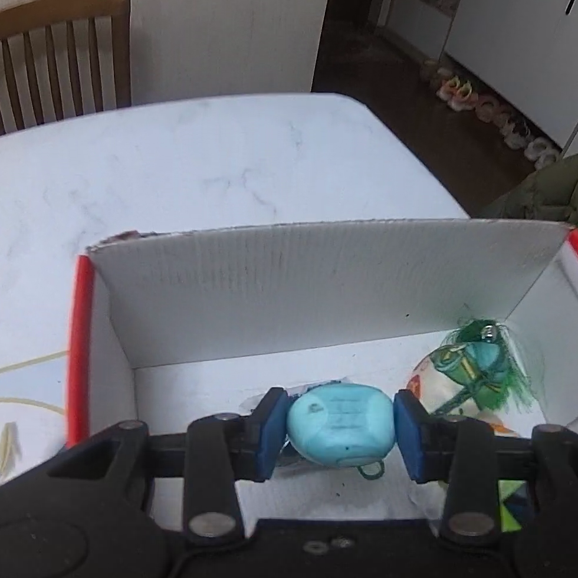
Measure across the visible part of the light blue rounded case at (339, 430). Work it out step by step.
Real span ≈ 3.0 cm
Edges: (337, 382), (342, 468)
Apparent span = √((342 - 337)² + (468 - 382)²) = 86 px
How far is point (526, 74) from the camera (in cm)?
179.1
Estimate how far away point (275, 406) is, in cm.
13.4
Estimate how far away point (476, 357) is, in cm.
26.7
